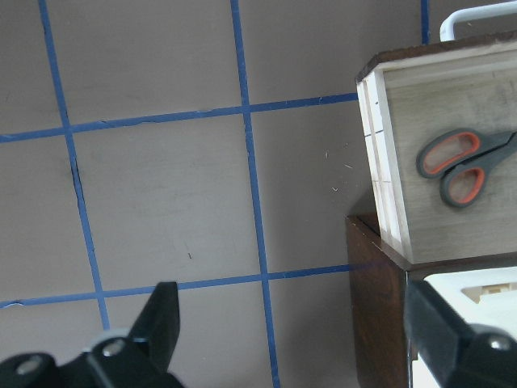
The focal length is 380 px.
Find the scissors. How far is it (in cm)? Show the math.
Position in the image: (462, 157)
Edge pixels: (446, 132), (488, 175)
Size in pixels = √((488 − 446)² + (175 − 132)²) = 60 px
Real size ≈ 6.1 cm
Distance from the camera = focal length × real size ÷ size in pixels = 380 × 6.1 ÷ 60 = 38.6 cm
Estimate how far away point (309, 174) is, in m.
0.507
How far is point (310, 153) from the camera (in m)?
0.502
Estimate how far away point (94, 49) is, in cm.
47.5
